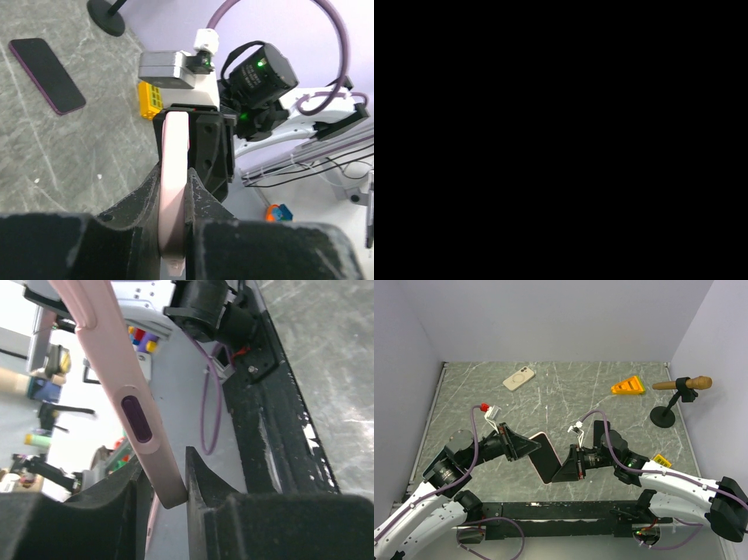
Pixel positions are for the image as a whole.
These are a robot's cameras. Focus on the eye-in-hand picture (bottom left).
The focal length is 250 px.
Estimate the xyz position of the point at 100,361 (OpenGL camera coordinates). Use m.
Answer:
(-0.026, 0.018, -0.075)

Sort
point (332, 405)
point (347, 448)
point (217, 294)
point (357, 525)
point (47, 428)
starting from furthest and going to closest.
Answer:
point (47, 428) → point (217, 294) → point (332, 405) → point (347, 448) → point (357, 525)

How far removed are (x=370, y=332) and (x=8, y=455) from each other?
2770 millimetres

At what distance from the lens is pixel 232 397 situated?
434 mm

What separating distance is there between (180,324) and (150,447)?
1.040 ft

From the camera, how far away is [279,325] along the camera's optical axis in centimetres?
38.8

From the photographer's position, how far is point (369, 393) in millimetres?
260

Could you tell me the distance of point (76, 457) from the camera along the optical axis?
2.37 meters

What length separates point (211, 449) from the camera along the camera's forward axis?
44.8cm

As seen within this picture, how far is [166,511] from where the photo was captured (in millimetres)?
537

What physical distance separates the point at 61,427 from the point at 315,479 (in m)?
2.55

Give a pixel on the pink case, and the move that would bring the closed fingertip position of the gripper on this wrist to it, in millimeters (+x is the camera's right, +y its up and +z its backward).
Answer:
(123, 390), offset (-10, 27, 68)

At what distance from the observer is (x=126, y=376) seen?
0.08 meters

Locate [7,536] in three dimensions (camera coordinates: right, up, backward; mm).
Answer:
(-22, -15, -31)

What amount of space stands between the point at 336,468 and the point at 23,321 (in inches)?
129.63

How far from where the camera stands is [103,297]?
0.07 meters

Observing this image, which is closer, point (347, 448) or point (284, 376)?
point (347, 448)

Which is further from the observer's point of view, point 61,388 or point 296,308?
point 61,388
